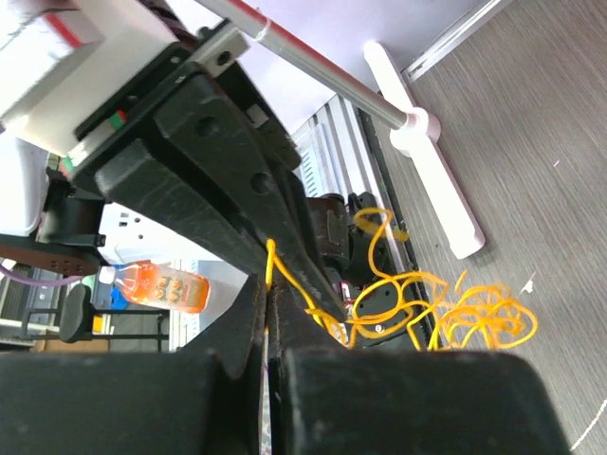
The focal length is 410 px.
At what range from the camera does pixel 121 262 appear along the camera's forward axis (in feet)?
1.385

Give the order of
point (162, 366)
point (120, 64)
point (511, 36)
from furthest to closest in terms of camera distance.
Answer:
point (511, 36)
point (120, 64)
point (162, 366)

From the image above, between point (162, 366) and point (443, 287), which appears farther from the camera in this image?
point (443, 287)

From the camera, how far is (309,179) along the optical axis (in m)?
0.684

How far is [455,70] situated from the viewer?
52.9 cm

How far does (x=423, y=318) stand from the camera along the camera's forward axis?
46.6cm

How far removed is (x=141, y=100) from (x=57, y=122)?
0.091ft

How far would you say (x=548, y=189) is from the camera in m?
0.407

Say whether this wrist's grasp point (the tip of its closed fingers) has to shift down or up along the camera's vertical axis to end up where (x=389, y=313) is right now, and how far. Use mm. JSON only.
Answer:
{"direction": "down", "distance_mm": 80}

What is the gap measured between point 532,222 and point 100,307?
2361mm

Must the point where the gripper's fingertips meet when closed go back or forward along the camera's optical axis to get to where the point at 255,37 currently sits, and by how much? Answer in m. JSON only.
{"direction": "forward", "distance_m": 0.229}

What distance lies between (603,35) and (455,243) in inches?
9.44

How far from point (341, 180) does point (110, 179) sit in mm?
511

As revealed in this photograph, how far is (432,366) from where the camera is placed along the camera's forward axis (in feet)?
0.111

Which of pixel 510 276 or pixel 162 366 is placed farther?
pixel 510 276

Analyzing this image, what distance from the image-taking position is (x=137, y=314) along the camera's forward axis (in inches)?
88.50

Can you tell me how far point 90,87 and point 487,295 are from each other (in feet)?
1.314

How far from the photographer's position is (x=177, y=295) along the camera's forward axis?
2.445ft

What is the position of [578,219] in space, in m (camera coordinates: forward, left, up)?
(0.381, -0.244, 0.007)

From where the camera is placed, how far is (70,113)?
12.7 cm

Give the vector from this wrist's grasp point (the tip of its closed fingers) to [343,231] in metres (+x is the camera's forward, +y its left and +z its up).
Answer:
(0.295, -0.056, 0.015)

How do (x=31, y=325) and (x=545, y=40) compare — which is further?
(x=31, y=325)

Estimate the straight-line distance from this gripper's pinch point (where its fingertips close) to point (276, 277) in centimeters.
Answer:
1.1

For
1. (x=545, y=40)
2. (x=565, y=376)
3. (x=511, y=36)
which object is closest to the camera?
(x=565, y=376)

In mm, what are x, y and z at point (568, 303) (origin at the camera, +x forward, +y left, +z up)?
(367, -228, -66)

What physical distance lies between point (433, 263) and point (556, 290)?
12.4cm

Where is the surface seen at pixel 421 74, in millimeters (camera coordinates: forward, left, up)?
(576, -161, 210)
